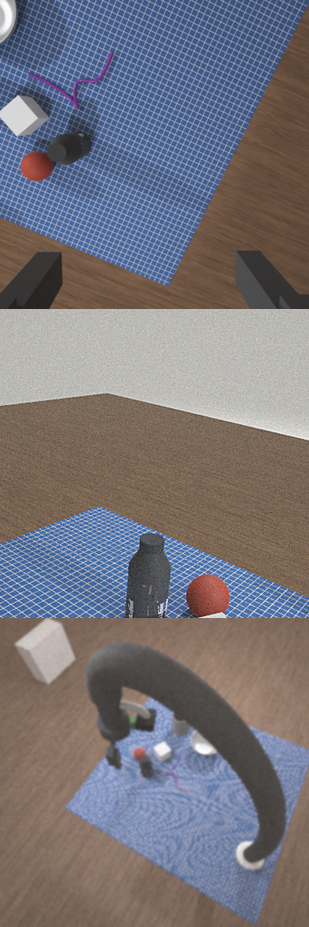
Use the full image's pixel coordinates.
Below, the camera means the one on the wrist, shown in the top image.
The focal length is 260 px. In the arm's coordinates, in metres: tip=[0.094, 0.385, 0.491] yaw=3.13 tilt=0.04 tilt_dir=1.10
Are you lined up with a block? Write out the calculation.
Block: at (23, 115)
Spot straight below the gripper: (152, 151)
Gap right in the image ≈ -0.229 m
Gap up in the image ≈ 0.069 m
Image right, in the arm's axes = (cos(yaw), sin(yaw)) = (cos(3.13), sin(3.13)) = (-1.000, 0.012)
Image up, in the arm's axes = (-sin(yaw), cos(yaw)) = (-0.012, -1.000)
Move = gap right × image right + gap up × image up = -0.229 × (-1.000, 0.012) + 0.069 × (-0.012, -1.000) = (0.228, -0.072) m
Goal = tip + move = (0.094, 0.385) + (0.228, -0.072) = (0.322, 0.313) m
Distance to move = √(0.228² + (-0.072)²) = 0.239 m
Lined up (within 0.02 m)? 0.239 ≥ 0.02, so no
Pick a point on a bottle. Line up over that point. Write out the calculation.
Bottle: at (69, 148)
Spot straight below the gripper: (152, 151)
Gap right in the image ≈ -0.134 m
Gap up in the image ≈ 0.017 m
Image right, in the arm's axes = (cos(yaw), sin(yaw)) = (cos(3.13), sin(3.13)) = (-1.000, 0.012)
Image up, in the arm's axes = (-sin(yaw), cos(yaw)) = (-0.012, -1.000)
Move = gap right × image right + gap up × image up = -0.134 × (-1.000, 0.012) + 0.017 × (-0.012, -1.000) = (0.134, -0.019) m
Goal = tip + move = (0.094, 0.385) + (0.134, -0.019) = (0.228, 0.366) m
Distance to move = √(0.134² + (-0.019)²) = 0.135 m
Lined up before the move (within 0.02 m)? 0.135 ≥ 0.02, so no
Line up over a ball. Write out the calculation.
Ball: at (36, 166)
Spot straight below the gripper: (152, 151)
Gap right in the image ≈ -0.210 m
Gap up in the image ≈ -0.021 m
Image right, in the arm's axes = (cos(yaw), sin(yaw)) = (cos(3.13), sin(3.13)) = (-1.000, 0.012)
Image up, in the arm's axes = (-sin(yaw), cos(yaw)) = (-0.012, -1.000)
Move = gap right × image right + gap up × image up = -0.210 × (-1.000, 0.012) + (-0.021) × (-0.012, -1.000) = (0.210, 0.018) m
Goal = tip + move = (0.094, 0.385) + (0.210, 0.018) = (0.304, 0.403) m
Distance to move = √(0.210² + 0.018²) = 0.211 m
Lined up before the move (within 0.02 m)? 0.211 ≥ 0.02, so no
